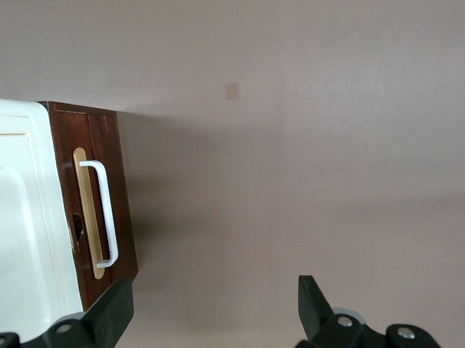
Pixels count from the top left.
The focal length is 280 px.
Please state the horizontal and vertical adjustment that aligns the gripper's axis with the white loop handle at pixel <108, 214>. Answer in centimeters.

left: 18.8 centimeters, down: 5.4 centimeters

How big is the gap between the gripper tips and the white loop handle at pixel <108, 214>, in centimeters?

34.4 centimeters

